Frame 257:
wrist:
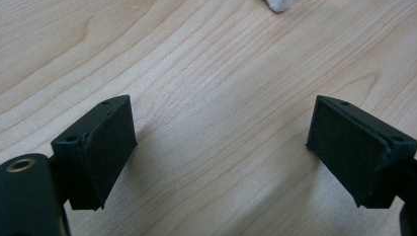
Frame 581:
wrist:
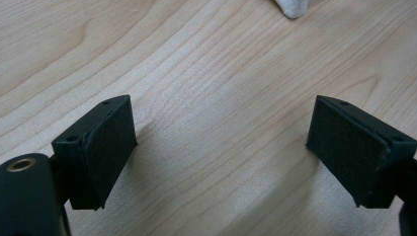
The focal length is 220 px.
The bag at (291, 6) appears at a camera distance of 133 mm.
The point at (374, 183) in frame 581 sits 68 mm from the camera.
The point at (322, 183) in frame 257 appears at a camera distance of 101 mm.
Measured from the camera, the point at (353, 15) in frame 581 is 140 mm away.
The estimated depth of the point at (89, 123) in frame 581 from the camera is 71 mm.
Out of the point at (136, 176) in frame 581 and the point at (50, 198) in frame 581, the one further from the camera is the point at (136, 176) in frame 581.
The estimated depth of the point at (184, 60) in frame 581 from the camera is 125 mm.
